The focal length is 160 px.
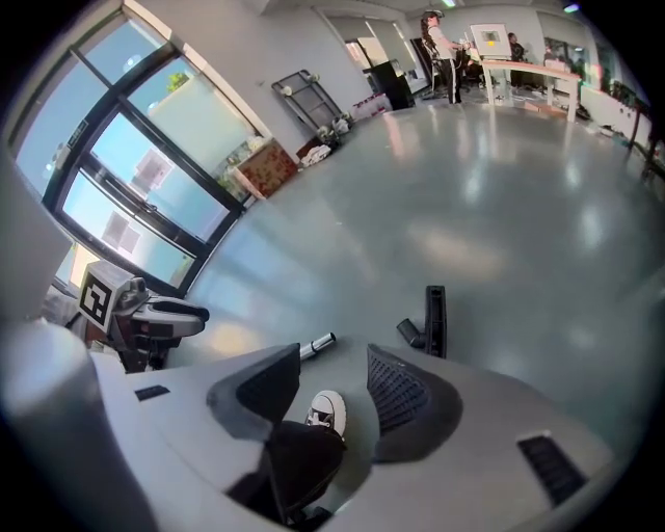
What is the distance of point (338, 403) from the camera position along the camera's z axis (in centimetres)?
33.2

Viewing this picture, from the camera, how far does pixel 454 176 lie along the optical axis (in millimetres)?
525

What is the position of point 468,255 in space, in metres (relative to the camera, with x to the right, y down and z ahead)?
(0.394, -0.042, 0.369)

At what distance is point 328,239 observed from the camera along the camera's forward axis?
71.1 cm

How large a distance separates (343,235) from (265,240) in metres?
0.662

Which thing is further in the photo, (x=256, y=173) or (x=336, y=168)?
(x=256, y=173)

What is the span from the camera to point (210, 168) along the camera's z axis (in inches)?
59.79

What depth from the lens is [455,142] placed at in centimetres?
62.8

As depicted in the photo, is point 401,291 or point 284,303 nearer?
point 401,291

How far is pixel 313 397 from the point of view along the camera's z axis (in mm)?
389

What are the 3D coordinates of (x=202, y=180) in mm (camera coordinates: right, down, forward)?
(-1600, -1111, 1475)

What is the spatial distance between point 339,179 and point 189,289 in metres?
2.403

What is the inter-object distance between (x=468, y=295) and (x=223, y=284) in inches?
56.86

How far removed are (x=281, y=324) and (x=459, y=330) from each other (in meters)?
0.591

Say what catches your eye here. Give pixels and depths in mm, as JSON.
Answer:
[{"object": "nozzle", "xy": [434, 320], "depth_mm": 328}]

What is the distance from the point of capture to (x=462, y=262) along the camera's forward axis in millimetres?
370

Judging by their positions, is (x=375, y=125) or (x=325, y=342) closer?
(x=325, y=342)

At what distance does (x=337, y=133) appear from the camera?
5.569 ft
